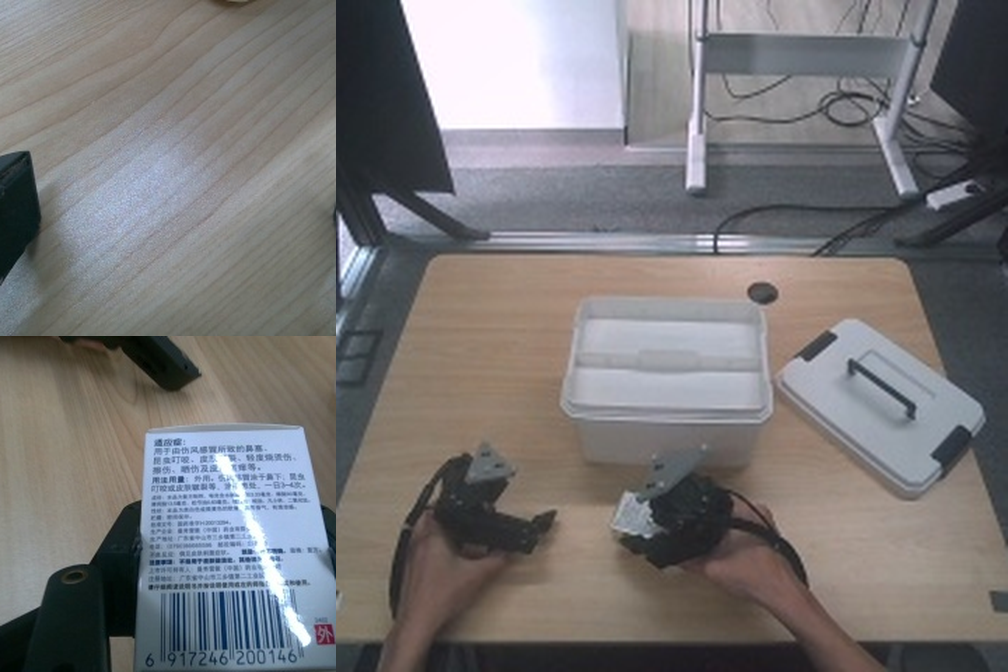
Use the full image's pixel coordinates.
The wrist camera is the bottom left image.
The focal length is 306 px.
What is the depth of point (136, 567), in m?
0.07
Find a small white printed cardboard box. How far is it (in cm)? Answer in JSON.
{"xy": [237, 546], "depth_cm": 6.9}
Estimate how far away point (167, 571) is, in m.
0.07
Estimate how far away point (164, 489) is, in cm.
7.5
